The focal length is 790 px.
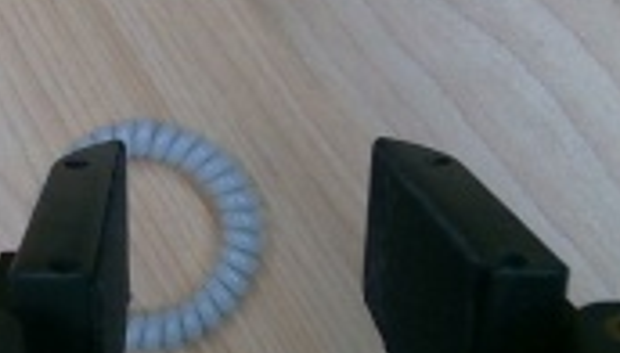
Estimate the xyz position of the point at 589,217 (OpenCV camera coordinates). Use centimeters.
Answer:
(6.3, 0.9, 19.3)

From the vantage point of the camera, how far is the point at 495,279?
75 mm

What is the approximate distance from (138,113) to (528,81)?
92mm

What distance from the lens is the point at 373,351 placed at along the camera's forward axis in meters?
0.185

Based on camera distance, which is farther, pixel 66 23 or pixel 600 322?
pixel 66 23

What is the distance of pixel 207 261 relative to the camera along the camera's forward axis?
0.181 m

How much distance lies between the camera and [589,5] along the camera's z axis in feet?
0.642

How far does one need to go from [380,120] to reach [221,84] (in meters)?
0.038

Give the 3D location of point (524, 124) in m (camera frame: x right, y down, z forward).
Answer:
(0.049, -0.012, 0.192)

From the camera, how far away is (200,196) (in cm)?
18.2

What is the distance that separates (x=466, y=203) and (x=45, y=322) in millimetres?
46

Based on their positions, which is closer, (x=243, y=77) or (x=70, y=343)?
(x=70, y=343)

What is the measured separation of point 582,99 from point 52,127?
12.4cm

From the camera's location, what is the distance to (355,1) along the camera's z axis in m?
0.189

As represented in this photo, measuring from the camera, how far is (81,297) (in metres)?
0.071

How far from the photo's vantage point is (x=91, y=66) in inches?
7.10

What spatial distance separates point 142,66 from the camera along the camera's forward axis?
0.597ft

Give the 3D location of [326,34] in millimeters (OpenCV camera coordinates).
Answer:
(3, -34, 188)

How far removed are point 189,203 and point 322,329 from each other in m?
0.042

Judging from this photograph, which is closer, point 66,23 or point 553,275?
point 553,275
